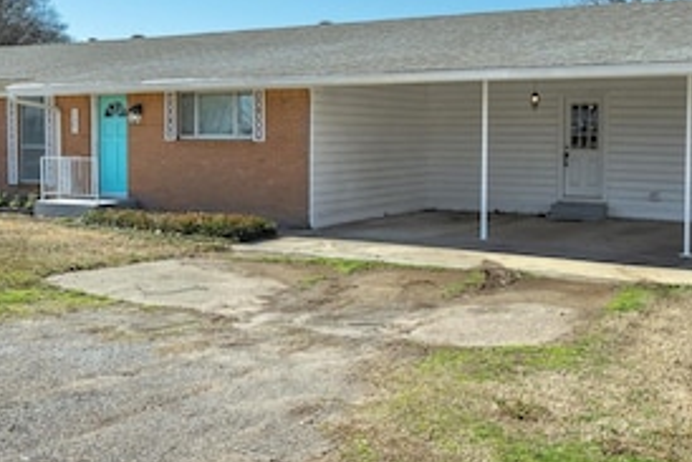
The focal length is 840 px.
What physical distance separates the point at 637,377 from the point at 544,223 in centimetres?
886

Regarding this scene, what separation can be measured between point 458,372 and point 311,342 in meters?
1.45

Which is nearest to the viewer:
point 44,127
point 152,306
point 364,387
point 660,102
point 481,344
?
point 364,387

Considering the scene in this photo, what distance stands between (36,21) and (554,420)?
137ft

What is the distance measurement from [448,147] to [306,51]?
11.2 ft

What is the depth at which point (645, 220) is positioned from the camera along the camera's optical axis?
1451 centimetres

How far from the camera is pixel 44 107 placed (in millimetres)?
17386

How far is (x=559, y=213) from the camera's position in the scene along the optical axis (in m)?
14.9

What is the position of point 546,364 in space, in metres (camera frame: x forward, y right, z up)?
(6.03, 1.41, -0.92)

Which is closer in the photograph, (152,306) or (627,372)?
(627,372)

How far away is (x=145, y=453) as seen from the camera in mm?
4434

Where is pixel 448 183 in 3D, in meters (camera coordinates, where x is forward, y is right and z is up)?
(16.78, 2.04, 0.99)

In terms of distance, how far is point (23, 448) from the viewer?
4514 mm

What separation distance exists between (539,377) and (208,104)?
34.3 ft

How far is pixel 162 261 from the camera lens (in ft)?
36.1

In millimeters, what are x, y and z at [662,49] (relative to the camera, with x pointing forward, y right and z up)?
(10963, 4173, 2410)

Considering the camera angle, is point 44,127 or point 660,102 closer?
point 660,102

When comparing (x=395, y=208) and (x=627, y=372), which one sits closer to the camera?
(x=627, y=372)

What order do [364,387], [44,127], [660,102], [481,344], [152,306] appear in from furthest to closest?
[44,127] → [660,102] → [152,306] → [481,344] → [364,387]

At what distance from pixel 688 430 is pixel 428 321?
310cm

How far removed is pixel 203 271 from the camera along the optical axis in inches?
403

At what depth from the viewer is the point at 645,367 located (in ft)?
19.5

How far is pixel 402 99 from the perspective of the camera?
15.9 metres
